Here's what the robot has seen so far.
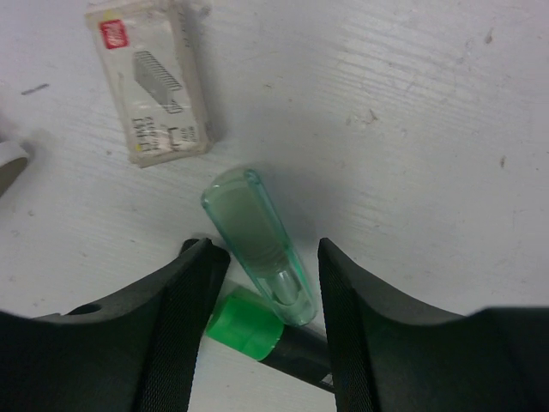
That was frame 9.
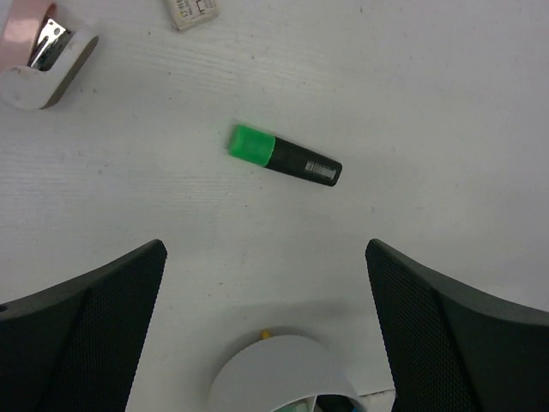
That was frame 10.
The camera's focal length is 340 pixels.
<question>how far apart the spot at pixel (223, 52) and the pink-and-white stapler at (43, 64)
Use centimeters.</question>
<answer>11.7 centimetres</answer>
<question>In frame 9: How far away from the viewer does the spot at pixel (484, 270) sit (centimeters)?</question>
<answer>16.0 centimetres</answer>
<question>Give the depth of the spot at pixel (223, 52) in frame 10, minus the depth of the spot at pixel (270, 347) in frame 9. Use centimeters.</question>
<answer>8.6 centimetres</answer>
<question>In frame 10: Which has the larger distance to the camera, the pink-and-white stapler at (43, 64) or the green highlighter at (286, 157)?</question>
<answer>the green highlighter</answer>
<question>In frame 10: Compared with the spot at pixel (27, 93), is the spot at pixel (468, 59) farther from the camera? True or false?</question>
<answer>true</answer>
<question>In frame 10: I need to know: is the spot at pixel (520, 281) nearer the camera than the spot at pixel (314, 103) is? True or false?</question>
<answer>false</answer>
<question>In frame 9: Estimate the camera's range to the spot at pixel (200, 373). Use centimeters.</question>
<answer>19.8 centimetres</answer>
